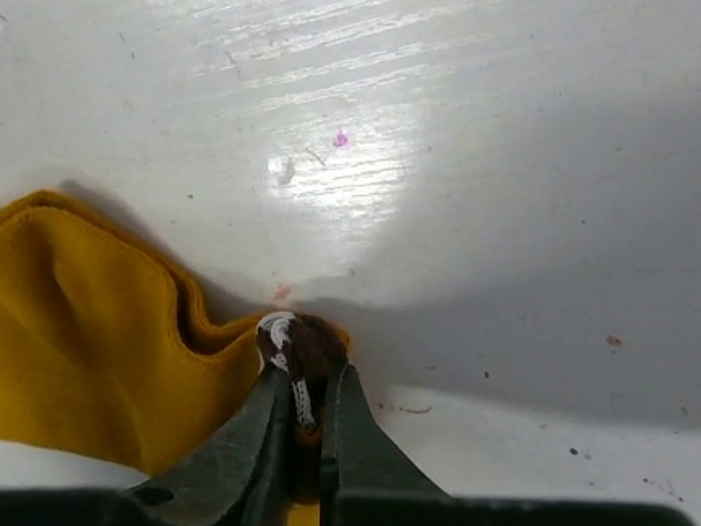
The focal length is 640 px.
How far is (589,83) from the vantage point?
0.350ft

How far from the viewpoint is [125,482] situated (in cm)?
21.6

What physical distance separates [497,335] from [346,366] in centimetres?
3.3

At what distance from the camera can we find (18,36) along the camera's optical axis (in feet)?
0.463

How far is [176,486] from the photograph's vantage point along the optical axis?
7.6 centimetres

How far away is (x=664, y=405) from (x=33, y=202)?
15.2 centimetres

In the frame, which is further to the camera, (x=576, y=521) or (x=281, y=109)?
(x=281, y=109)

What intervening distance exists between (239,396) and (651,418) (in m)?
0.095

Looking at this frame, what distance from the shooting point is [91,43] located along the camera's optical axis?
136mm

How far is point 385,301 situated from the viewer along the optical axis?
0.463ft

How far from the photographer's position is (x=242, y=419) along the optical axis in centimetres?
10.4

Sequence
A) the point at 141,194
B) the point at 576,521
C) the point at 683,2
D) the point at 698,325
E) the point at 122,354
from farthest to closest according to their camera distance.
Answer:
the point at 122,354, the point at 141,194, the point at 698,325, the point at 683,2, the point at 576,521

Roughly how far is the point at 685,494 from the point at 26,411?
19.0 centimetres

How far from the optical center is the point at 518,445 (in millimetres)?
147

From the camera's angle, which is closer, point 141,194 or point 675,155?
point 675,155

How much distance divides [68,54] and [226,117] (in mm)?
39

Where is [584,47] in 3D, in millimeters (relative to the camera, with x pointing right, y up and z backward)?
(37, 34, -104)

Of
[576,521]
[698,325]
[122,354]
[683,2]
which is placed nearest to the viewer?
[576,521]

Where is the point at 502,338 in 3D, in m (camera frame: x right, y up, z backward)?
(0.032, -0.016, -0.135)

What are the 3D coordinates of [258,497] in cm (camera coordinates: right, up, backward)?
(-1.1, -2.8, -7.6)

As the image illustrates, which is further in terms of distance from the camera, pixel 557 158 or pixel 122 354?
pixel 122 354

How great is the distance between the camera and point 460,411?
0.487 feet
